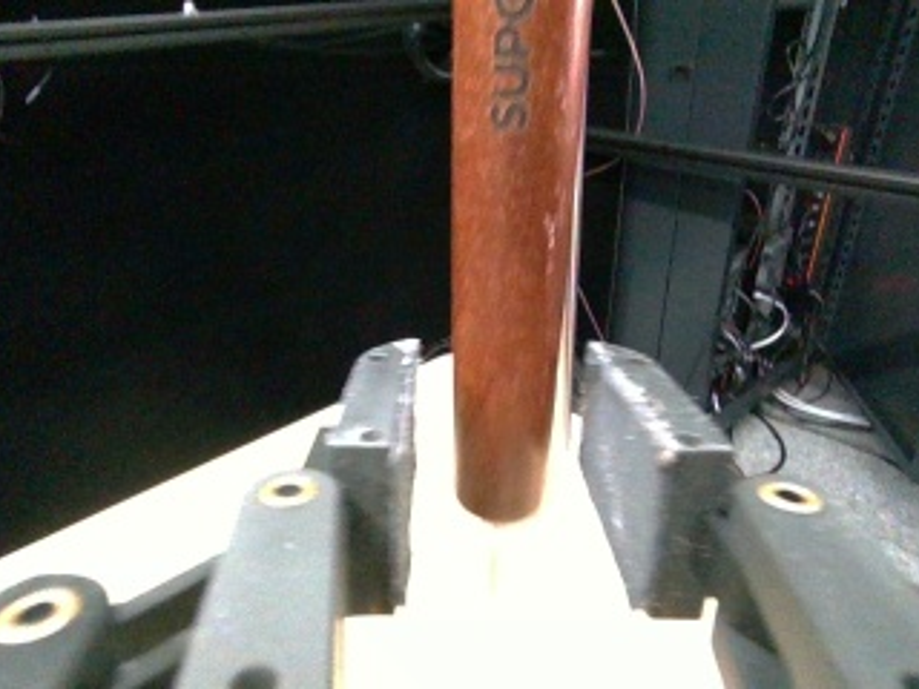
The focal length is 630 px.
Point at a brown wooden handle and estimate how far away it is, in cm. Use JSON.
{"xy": [521, 35], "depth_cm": 8.0}
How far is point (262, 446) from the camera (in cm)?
57.7
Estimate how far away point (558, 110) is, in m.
0.084
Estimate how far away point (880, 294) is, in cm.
150.6
